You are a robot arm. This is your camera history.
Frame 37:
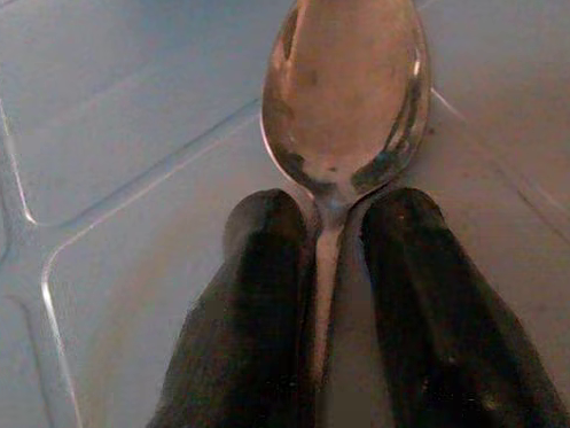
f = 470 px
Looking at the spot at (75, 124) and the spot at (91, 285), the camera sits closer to the spot at (91, 285).
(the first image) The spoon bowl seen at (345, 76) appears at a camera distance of 12 centimetres.
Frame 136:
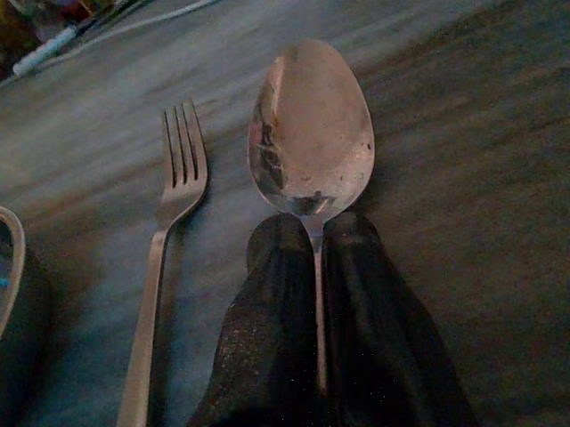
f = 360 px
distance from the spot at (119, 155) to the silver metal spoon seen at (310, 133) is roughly 10 centimetres
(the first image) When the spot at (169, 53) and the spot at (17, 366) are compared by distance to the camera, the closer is the spot at (17, 366).
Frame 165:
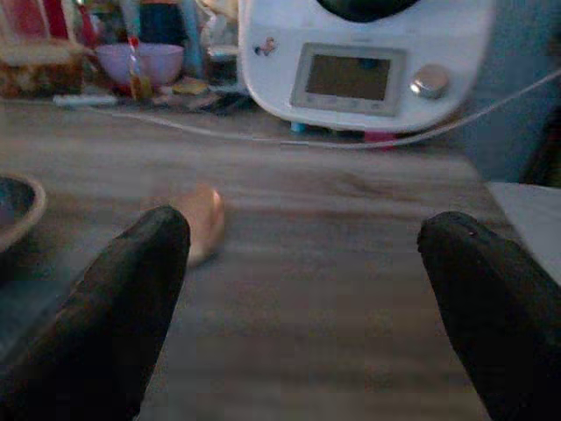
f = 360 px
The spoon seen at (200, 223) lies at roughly 22 centimetres from the camera.
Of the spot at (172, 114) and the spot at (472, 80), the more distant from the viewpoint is the spot at (172, 114).
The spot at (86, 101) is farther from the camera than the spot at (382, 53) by 9 centimetres.
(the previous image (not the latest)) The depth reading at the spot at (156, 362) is 9 centimetres.
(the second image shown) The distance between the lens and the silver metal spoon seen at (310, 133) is 12 centimetres.
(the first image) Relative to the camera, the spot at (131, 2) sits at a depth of 16 centimetres.
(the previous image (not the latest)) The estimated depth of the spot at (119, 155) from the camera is 17 centimetres.
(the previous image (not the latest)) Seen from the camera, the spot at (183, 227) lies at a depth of 12 centimetres.
